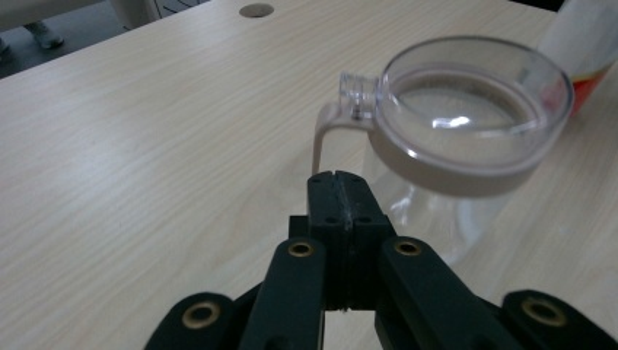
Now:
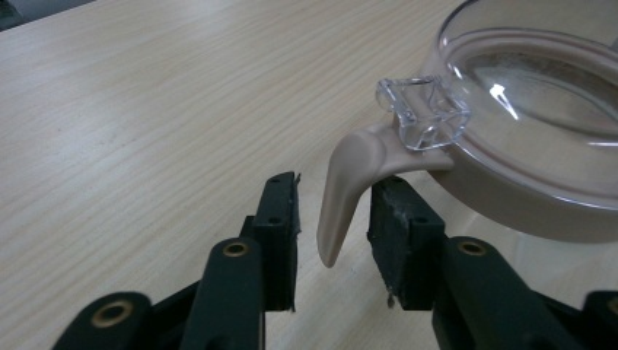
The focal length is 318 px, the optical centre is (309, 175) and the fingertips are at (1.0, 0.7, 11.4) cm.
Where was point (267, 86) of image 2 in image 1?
[259, 104]
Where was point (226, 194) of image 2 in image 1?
[225, 188]
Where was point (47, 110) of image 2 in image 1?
[82, 127]
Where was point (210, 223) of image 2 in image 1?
[212, 211]
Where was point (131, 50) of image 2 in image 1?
[148, 77]
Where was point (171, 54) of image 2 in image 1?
[181, 80]
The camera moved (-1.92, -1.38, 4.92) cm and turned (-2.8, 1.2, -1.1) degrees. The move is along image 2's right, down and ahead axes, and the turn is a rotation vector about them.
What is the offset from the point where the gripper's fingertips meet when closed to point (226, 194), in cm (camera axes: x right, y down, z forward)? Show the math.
Same point in image 1: (225, 188)
Lens distortion: small
Without the rotation = (225, 188) rotated by (2.8, -1.2, 1.1) degrees = (218, 171)
Parallax in y = 171 − 194 = -23 px
Pixels from centre = 171 − 175 = -4 px
Depth = (focal length × move down − pixels from centre × move ahead) ÷ parallax = (318 × (-1.38) − (-4) × 4.92) ÷ (-23) = (-438.84 − (-19.68)) ÷ (-23) = -419.16 ÷ (-23) = 18.2 cm
Right of the camera = (x − centre x) × depth ÷ focal length = (226 − 309) × 18.2 ÷ 318 = -4.8 cm
Down from the camera = (y − centre y) × depth ÷ focal length = (194 − 175) × 18.2 ÷ 318 = 1.1 cm
From the fingertips = (right, down, depth) − fingertips = (-4.8, 1.1, 18.2) − (1.0, 0.7, 11.4) = (-5.8, 0.4, 6.8) cm
Between the fingers? no
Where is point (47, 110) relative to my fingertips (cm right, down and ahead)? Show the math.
Same point in image 1: (82, 127)
Lens distortion: small
Without the rotation = (82, 127) rotated by (2.8, -1.2, 1.1) degrees = (71, 106)
Parallax in x = 71 − 47 = 24 px
Pixels from centre = 71 − 309 = -238 px
Depth = (focal length × move right − pixels from centre × move ahead) ÷ parallax = (318 × (-1.92) − (-238) × 4.92) ÷ 24 = (-610.56 − (-1170.96)) ÷ 24 = 560.4 ÷ 24 = 23.3 cm
Right of the camera ≈ -19.5 cm
Down from the camera ≈ -4.8 cm
From the fingertips = (right, down, depth) − fingertips = (-19.5, -4.8, 23.3) − (1.0, 0.7, 11.4) = (-20.5, -5.5, 11.9) cm
Between the fingers? no
